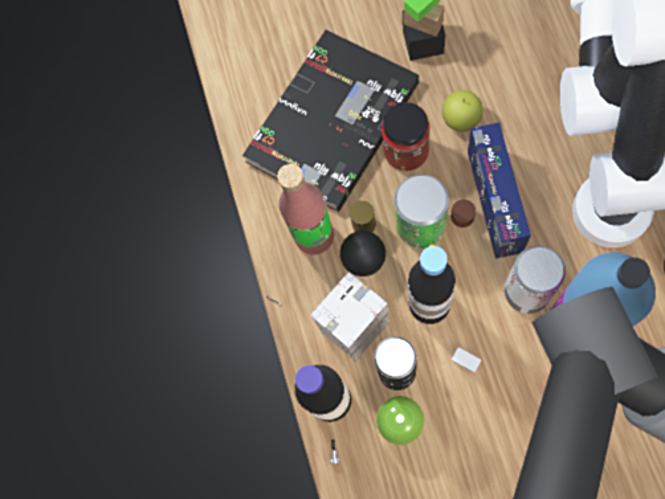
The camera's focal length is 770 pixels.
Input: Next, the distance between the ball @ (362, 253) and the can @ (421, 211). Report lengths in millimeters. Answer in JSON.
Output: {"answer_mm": 104}
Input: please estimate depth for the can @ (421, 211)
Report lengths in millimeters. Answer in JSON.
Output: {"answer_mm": 1025}
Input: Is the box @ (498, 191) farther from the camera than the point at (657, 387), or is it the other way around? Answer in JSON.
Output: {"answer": "box @ (498, 191)"}
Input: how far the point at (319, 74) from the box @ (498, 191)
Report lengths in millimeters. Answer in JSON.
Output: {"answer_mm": 346}
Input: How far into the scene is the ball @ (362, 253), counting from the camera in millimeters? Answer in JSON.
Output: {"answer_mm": 1063}
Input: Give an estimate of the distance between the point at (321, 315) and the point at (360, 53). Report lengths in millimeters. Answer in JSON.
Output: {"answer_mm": 449}
